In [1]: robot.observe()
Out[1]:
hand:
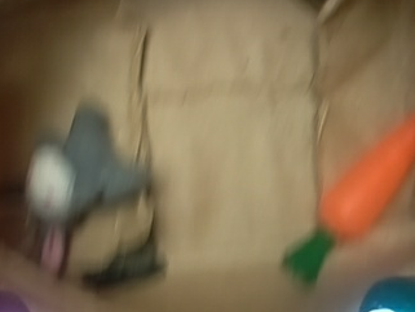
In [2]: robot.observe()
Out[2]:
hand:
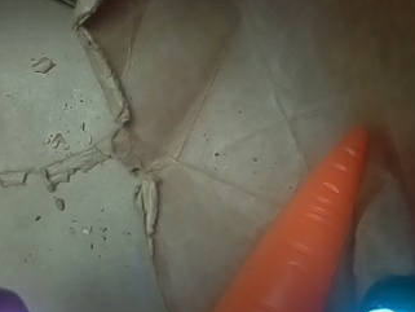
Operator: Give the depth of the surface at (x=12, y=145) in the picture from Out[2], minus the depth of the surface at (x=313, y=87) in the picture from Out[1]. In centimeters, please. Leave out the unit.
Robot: -13.0
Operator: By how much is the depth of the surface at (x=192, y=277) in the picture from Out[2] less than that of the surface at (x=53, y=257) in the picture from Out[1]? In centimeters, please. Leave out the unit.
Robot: 10.3
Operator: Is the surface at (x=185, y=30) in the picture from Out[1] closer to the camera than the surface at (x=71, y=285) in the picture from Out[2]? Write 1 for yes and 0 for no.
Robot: 0
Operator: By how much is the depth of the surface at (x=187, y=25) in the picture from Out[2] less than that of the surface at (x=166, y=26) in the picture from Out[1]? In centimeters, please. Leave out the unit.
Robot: 12.0
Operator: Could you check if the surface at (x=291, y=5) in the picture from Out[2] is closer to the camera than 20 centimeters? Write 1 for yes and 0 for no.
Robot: 1
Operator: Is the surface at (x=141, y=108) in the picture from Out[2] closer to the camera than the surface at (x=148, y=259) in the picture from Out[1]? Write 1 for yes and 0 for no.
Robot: 1
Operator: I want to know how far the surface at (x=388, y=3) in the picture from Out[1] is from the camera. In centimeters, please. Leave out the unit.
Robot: 25.5
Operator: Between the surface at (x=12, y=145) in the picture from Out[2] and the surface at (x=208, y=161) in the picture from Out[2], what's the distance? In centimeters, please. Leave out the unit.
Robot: 6.2
